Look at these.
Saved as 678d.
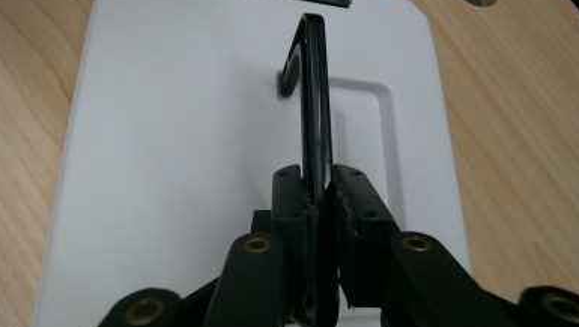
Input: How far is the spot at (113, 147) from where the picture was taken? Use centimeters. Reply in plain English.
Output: 12.7 cm, roughly.
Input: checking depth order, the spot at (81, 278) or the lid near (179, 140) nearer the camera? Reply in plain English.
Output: The nearer one is the spot at (81, 278).
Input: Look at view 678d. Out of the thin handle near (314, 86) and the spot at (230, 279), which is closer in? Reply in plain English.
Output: The spot at (230, 279), I think.
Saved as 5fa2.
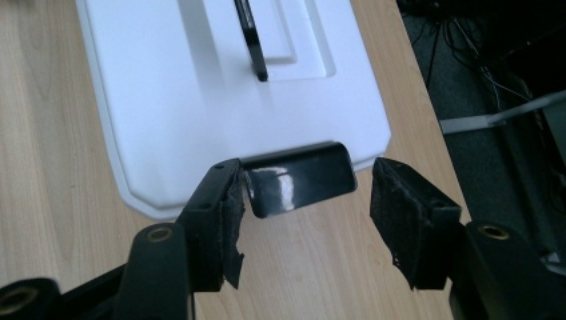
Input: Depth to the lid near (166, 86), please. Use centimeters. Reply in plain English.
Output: Approximately 15.5 cm.
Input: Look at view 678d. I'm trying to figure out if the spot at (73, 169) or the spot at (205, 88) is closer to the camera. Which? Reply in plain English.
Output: The spot at (73, 169) sits closer.
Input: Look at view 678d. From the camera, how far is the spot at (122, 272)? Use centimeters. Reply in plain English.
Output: Depth: 11.5 cm.
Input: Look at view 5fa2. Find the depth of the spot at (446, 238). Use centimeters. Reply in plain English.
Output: Roughly 7.1 cm.
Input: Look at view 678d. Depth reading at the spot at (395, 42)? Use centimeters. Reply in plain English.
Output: Looks like 17.9 cm.
